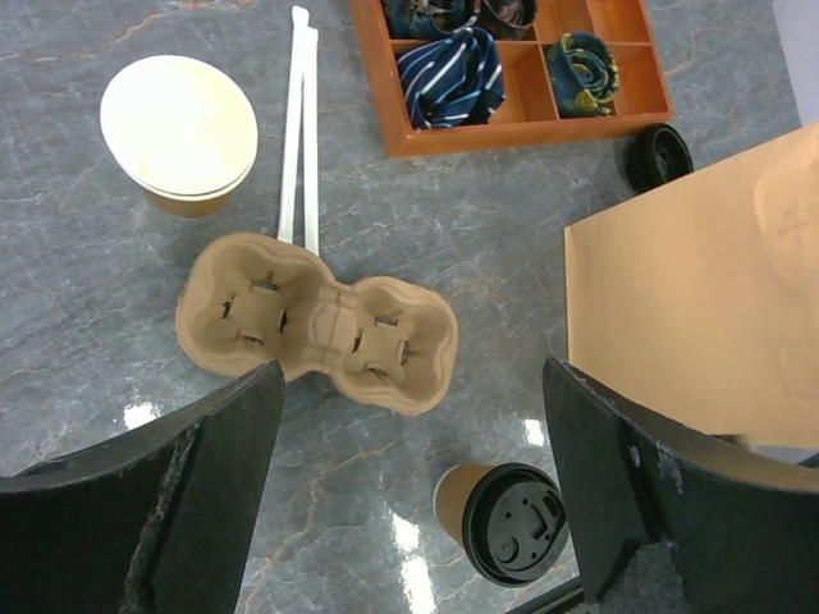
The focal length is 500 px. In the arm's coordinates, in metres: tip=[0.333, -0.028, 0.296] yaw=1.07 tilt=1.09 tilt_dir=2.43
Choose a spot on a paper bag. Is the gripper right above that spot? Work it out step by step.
Paper bag: pixel (692, 278)
Where the gripper would land: (286, 388)
Error right in the image: about 0.293 m
Error up in the image: about 0.084 m
Image right, in the arm's axes = (cos(yaw), sin(yaw)) = (cos(1.07), sin(1.07)) = (0.480, 0.877)
Image up, in the arm's axes = (-sin(yaw), cos(yaw)) = (-0.877, 0.480)
Move = error right * image right + error up * image up = 0.293 * (0.480, 0.877) + 0.084 * (-0.877, 0.480) = (0.067, 0.297) m
Goal = tip + move = (0.333, -0.028) + (0.067, 0.297) = (0.400, 0.269) m
Distance to move = sqrt(0.067^2 + 0.297^2) = 0.304 m
Lined up (within 0.02 m)? 0.304 >= 0.02, so no
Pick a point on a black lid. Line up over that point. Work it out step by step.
Black lid: pixel (516, 530)
Where the gripper would land: (286, 388)
Error right in the image: about 0.155 m
Error up in the image: about -0.104 m
Image right, in the arm's axes = (cos(yaw), sin(yaw)) = (cos(1.07), sin(1.07)) = (0.480, 0.877)
Image up, in the arm's axes = (-sin(yaw), cos(yaw)) = (-0.877, 0.480)
Move = error right * image right + error up * image up = 0.155 * (0.480, 0.877) + (-0.104) * (-0.877, 0.480) = (0.166, 0.086) m
Goal = tip + move = (0.333, -0.028) + (0.166, 0.086) = (0.499, 0.058) m
Distance to move = sqrt(0.166^2 + 0.086^2) = 0.187 m
Already lined up (within 0.02 m)? 0.187 >= 0.02, so no
